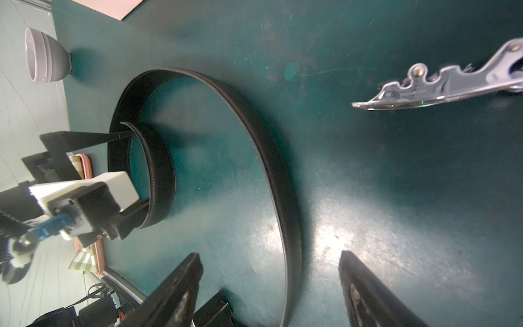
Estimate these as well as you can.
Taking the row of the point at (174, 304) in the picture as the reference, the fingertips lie above it.
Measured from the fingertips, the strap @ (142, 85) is 300 millimetres away.
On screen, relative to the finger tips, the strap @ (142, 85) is higher.
